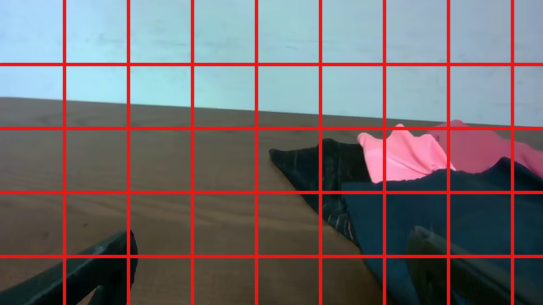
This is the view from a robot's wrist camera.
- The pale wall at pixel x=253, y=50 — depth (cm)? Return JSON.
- {"result_cm": 54.2}
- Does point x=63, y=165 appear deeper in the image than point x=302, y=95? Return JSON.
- {"result": false}
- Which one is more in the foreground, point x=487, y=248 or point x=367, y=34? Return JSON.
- {"result": "point x=487, y=248"}
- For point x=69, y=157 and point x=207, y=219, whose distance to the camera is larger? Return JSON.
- {"result": "point x=69, y=157"}
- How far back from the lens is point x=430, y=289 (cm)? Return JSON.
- {"result_cm": 8.1}
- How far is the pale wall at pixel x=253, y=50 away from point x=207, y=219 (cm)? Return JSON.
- {"result_cm": 35.3}
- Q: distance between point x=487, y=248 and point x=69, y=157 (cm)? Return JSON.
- {"result_cm": 56.8}
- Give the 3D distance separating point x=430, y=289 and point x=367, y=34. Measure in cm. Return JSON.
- {"result_cm": 51.4}
